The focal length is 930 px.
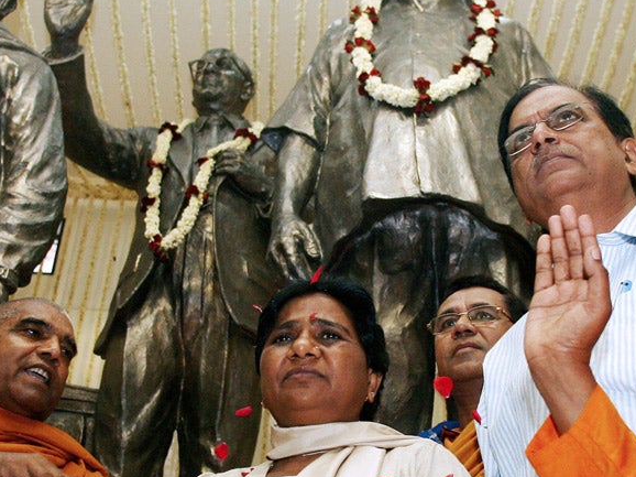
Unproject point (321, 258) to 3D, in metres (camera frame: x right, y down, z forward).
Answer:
(0.01, 0.06, 2.93)

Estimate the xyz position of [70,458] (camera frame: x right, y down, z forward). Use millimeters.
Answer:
(-616, 548, 2270)

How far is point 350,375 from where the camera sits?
1824mm

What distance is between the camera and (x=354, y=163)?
3046 mm

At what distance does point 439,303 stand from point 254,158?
1.16 meters

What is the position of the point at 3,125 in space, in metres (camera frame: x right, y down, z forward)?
(-1.08, -0.39, 3.19)

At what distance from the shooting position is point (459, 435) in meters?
2.17

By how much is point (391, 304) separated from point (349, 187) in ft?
1.41

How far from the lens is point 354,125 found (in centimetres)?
312

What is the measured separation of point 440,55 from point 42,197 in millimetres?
1407

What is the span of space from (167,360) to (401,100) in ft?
4.07

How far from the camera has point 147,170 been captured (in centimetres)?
403

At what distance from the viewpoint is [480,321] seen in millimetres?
2409

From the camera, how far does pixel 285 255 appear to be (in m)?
2.89

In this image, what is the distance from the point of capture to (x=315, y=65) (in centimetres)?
337

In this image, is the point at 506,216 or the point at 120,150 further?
the point at 120,150

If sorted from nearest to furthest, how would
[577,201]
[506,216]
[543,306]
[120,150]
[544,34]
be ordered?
[543,306], [577,201], [506,216], [120,150], [544,34]

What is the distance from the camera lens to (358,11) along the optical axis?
11.2 feet

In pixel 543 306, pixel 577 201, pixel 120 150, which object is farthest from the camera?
pixel 120 150

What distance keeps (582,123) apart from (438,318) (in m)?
0.79

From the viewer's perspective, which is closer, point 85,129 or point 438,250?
point 438,250

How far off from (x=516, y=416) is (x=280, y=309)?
64 cm

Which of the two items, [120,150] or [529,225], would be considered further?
[120,150]
